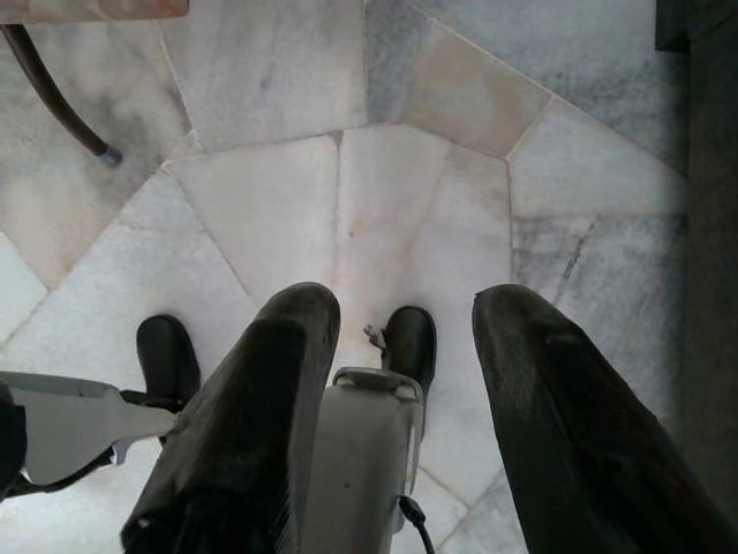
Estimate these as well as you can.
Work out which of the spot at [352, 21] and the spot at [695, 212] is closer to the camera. spot at [695, 212]
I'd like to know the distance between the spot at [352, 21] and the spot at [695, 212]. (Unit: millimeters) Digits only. 508
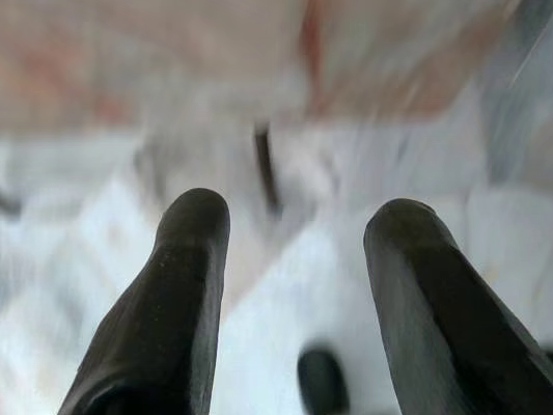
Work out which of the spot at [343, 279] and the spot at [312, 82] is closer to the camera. spot at [312, 82]
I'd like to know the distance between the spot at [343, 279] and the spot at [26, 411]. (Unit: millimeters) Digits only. 568
